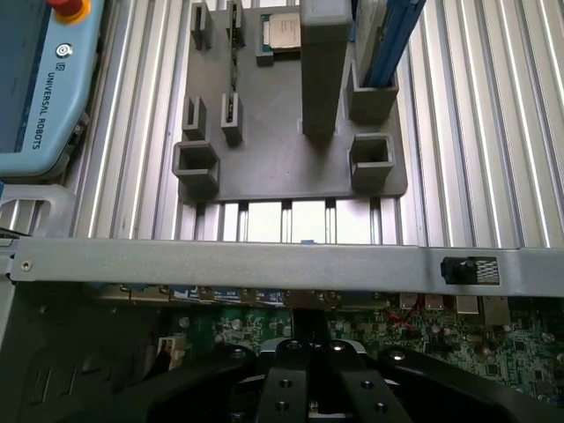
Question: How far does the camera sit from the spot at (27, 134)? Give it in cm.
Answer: Estimated at 31.6 cm.

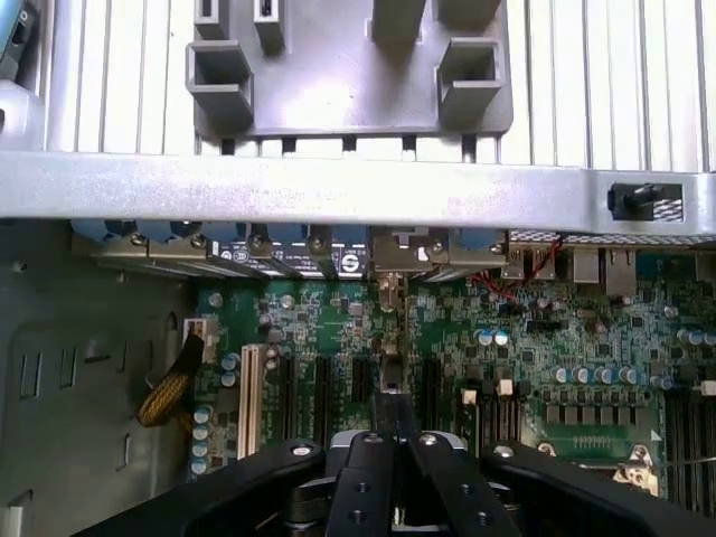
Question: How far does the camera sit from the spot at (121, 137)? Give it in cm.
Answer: Estimated at 28.2 cm.

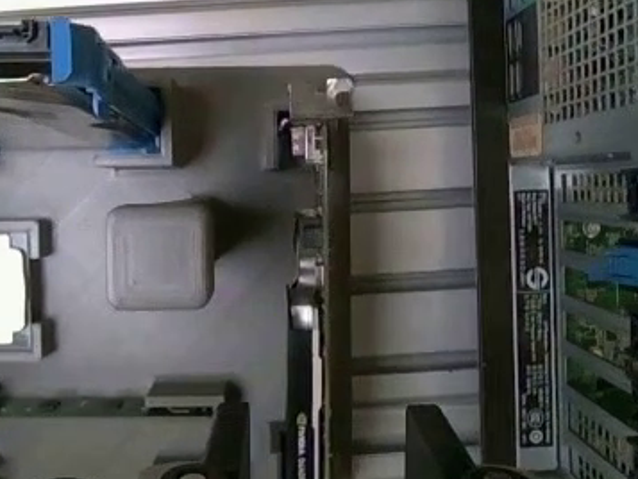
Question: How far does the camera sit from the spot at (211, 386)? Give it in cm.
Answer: Estimated at 33.0 cm.

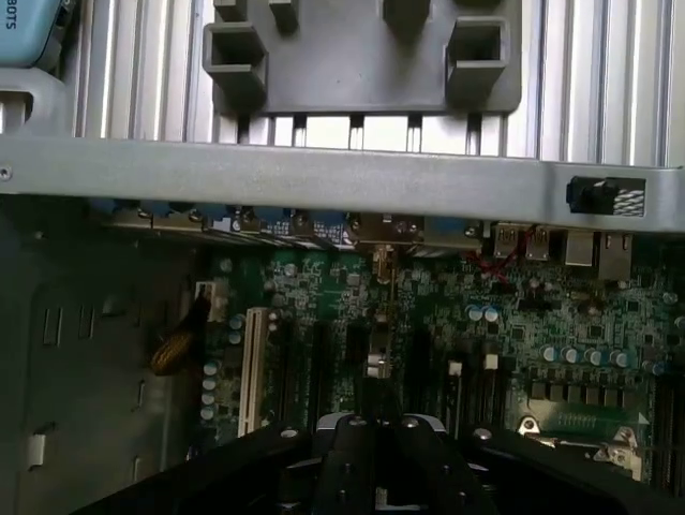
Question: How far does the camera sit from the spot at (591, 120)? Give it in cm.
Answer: Estimated at 27.8 cm.

